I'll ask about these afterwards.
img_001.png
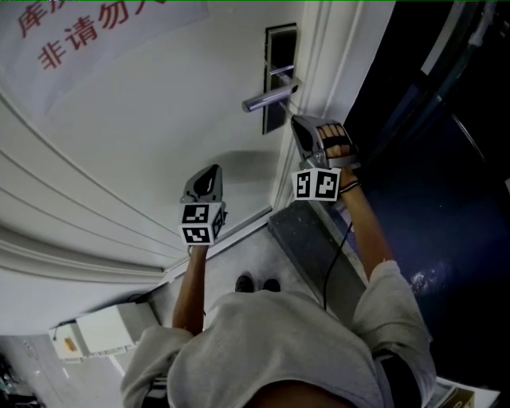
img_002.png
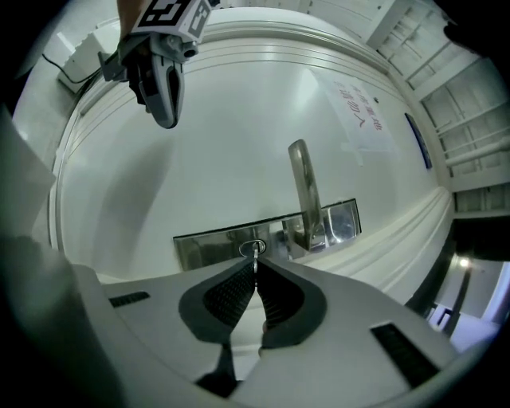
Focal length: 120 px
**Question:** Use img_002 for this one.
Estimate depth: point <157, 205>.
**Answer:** 7.3 inches

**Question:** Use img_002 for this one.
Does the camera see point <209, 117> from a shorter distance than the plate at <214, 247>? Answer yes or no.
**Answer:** no

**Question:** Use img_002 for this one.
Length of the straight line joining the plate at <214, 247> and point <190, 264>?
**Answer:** 2.3 inches

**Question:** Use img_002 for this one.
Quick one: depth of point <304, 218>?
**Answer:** 5.3 inches

